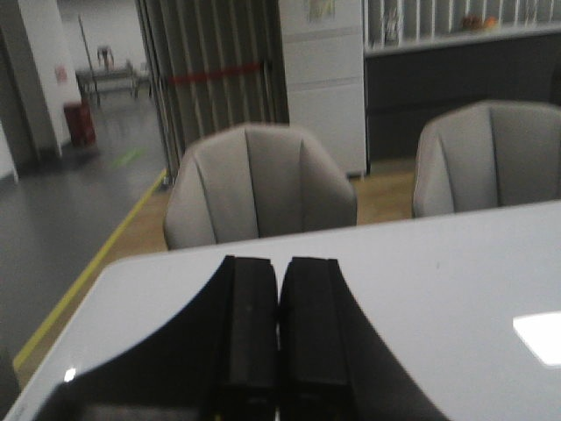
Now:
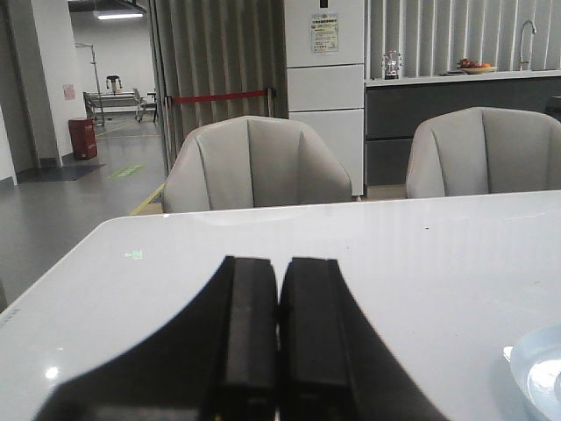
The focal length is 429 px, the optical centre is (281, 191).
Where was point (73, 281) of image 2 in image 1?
[80, 357]
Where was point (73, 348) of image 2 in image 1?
out of view
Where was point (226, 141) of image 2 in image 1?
[224, 156]
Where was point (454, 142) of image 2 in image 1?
[461, 146]
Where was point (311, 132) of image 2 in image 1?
[312, 141]
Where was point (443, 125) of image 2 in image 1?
[450, 127]
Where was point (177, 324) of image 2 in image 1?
on the gripper
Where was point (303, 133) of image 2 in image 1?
[304, 142]
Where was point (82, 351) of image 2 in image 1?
out of view
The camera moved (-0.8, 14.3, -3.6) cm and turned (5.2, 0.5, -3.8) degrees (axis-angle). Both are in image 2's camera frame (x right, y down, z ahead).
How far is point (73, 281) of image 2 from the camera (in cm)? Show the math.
Match in image 1: (80, 357)
Lens distortion: small
Without the rotation = (80, 357) rotated by (-5.2, -0.5, 3.8) degrees = (55, 390)
Parallax in y = 390 - 281 = 109 px
Pixels from centre = 390 - 191 = 199 px
Depth = (focal length * move down - pixels from centre * move ahead) / parallax = (429 * 14.3 - 199 * (-3.6)) / 109 = (6134.7 - (-716.4)) / 109 = 6851.1 / 109 = 62.9 cm
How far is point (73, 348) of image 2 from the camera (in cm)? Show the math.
Match in image 1: out of view, so can't triangulate
Depth ~ 47.6 cm
